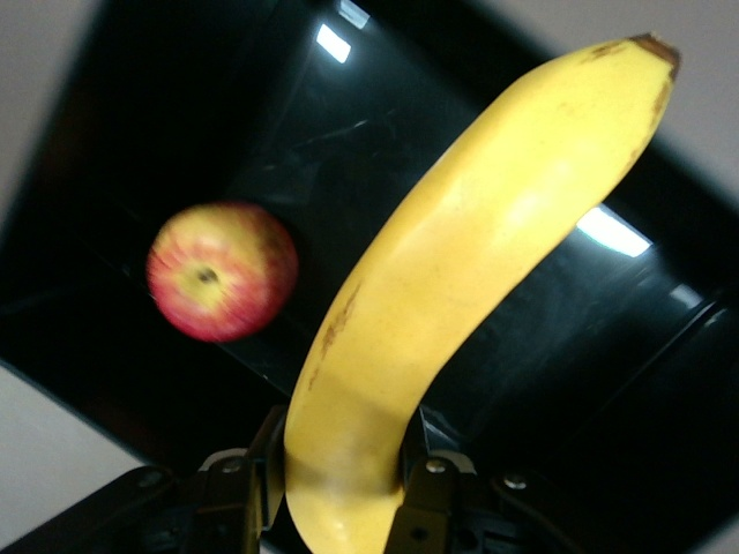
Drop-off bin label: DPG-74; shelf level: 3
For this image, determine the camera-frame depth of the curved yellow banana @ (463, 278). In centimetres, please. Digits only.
10.8
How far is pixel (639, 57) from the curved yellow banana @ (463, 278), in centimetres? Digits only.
6.1
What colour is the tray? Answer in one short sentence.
The tray is black.
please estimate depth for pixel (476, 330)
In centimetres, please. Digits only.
27.3
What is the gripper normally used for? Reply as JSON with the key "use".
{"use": "grasping and holding objects"}
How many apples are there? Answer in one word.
One
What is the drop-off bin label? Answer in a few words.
Bin label DPG-74
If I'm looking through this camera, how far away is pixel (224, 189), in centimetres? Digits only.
27.2
